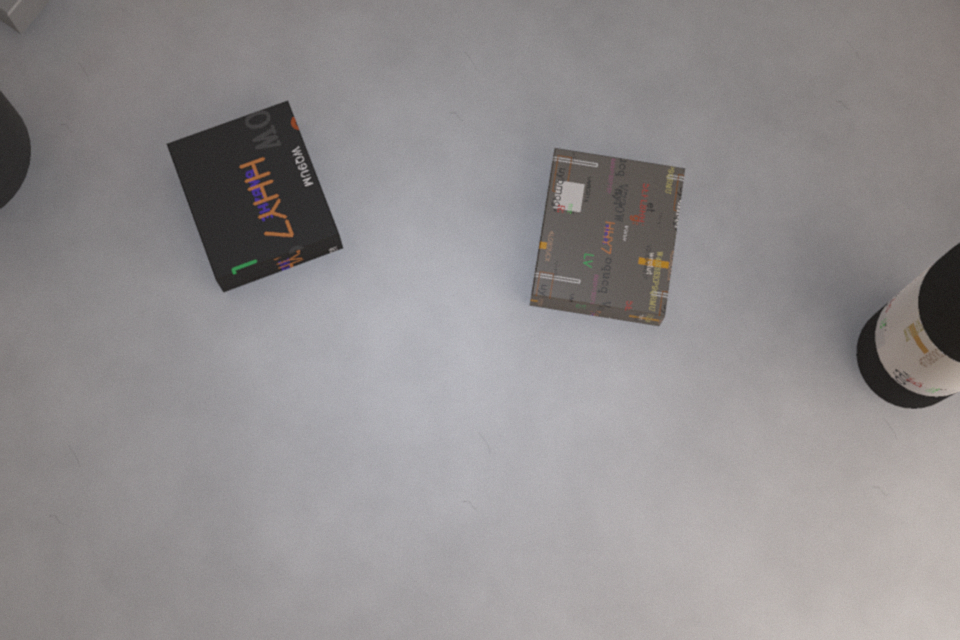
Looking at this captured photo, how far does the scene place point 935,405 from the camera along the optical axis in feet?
2.709

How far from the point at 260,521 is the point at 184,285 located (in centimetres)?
13.9

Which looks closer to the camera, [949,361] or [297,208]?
[949,361]

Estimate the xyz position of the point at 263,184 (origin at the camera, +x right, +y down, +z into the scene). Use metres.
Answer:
(-0.118, -0.074, 0.820)

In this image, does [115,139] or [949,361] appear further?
[115,139]

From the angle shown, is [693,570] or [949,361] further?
[693,570]

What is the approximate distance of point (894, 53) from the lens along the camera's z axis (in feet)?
2.862

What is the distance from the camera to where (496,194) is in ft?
2.788

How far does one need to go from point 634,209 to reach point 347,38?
19.7cm

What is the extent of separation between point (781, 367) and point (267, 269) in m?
0.288

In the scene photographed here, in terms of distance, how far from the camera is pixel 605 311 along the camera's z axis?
81.9cm

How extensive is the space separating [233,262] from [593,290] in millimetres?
195

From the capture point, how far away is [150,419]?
2.685 ft

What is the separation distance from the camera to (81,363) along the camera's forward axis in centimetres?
82.5

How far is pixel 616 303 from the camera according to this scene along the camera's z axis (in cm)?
81.0

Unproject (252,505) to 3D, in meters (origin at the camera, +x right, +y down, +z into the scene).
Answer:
(-0.123, 0.100, 0.808)

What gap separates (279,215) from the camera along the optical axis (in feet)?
2.677
